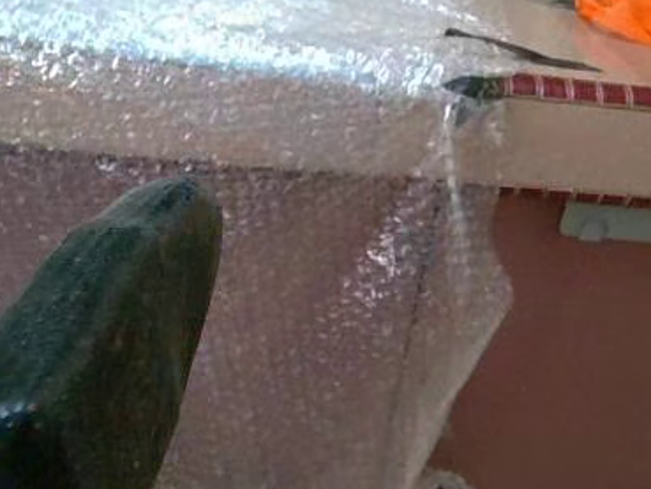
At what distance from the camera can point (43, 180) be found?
1.456ft

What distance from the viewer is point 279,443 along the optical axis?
22.08 inches

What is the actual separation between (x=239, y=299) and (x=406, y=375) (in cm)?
13.7

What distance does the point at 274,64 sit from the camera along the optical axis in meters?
0.391

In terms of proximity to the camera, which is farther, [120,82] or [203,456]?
[203,456]

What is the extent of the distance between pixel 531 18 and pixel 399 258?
21.2cm

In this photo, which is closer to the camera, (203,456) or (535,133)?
(535,133)

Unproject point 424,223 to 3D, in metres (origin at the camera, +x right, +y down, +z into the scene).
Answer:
(0.062, -0.013, 0.446)

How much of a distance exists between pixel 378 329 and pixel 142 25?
0.822ft

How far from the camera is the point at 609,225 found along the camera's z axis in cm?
52.9

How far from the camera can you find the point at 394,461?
58.8cm

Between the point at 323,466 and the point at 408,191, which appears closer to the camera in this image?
the point at 408,191

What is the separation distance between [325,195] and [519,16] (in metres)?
0.213

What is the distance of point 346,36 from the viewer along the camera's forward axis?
400mm

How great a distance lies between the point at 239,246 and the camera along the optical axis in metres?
0.460

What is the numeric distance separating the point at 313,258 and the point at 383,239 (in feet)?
0.157

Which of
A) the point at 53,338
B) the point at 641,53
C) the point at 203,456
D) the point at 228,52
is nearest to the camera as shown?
the point at 53,338

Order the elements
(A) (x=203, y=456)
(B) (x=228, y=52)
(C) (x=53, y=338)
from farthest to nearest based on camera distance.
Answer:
(A) (x=203, y=456), (B) (x=228, y=52), (C) (x=53, y=338)

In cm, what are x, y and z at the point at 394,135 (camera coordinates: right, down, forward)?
(4.0, -6.4, 41.2)

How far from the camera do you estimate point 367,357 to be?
51.2cm

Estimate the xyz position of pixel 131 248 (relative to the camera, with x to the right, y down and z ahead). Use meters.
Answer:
(-0.020, 0.000, 0.077)

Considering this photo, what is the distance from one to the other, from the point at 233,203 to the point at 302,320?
0.328ft

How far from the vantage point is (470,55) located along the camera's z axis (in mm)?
406
